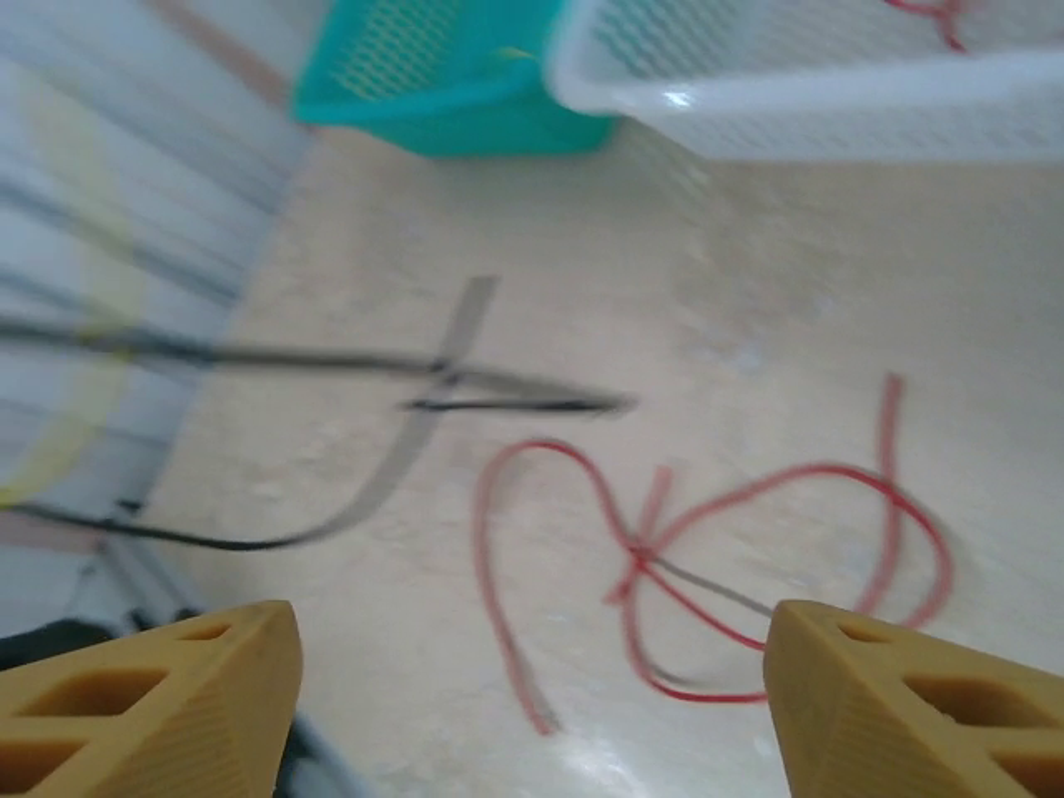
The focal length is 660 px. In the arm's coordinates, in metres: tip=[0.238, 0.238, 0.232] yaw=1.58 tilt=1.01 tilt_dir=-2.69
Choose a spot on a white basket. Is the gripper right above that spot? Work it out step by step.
White basket: pixel (740, 78)
Going straight down, the gripper lands at: (849, 663)
Error right in the picture ≈ 0.018 m, ignoring height (the point only appears left of the landing spot because of the viewpoint)
Error up in the picture ≈ 0.210 m
Picture right, in the arm's axes = (cos(yaw), sin(yaw)) = (cos(1.58), sin(1.58)) = (-0.009, 1.000)
Picture up, in the arm's axes = (-sin(yaw), cos(yaw)) = (-1.000, -0.009)
Move = error right × picture right + error up × picture up = 0.018 × (-0.009, 1.000) + 0.210 × (-1.000, -0.009) = (-0.210, 0.016) m
Goal = tip + move = (0.238, 0.238) + (-0.210, 0.016) = (0.028, 0.254) m
Distance to move = √((-0.210)² + 0.016²) = 0.211 m
Lined up (within 0.02 m)? 0.211 ≥ 0.02, so no
